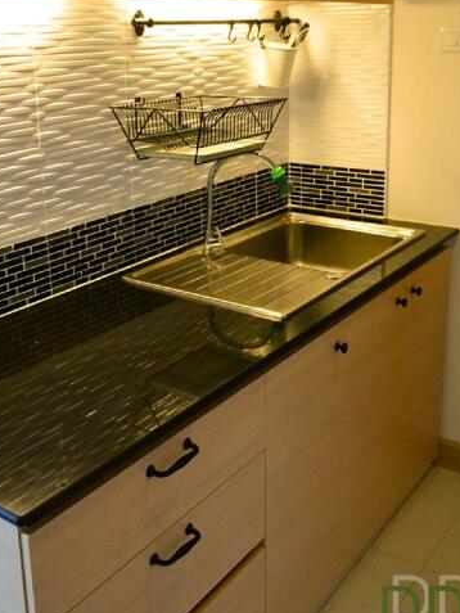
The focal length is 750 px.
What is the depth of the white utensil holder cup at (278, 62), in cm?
221.7
